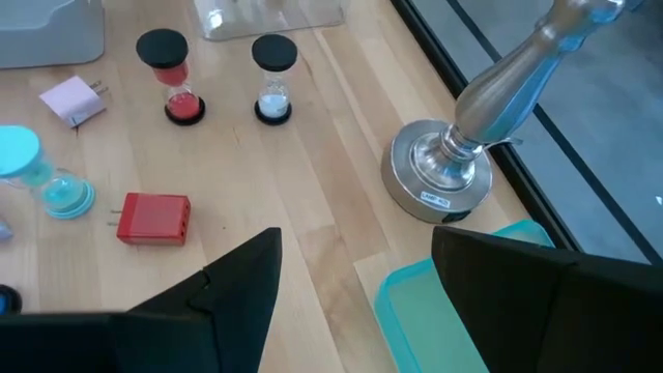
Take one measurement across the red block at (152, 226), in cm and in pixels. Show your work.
True size ≈ 4.8 cm
Opposite edges: (152, 244), (154, 194)
Size in pixels = sqrt((154 - 152)^2 + (244 - 194)^2) = 50 px
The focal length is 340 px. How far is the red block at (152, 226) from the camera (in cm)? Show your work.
Depth = focal length * true size / size in pixels = 340 * 4.8 / 50 = 32.6 cm
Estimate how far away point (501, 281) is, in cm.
7.1
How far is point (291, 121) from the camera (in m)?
0.43
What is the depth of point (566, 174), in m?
1.62
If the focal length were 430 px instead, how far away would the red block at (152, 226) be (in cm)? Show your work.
Depth = focal length * true size / size in pixels = 430 * 4.8 / 50 = 41.3 cm
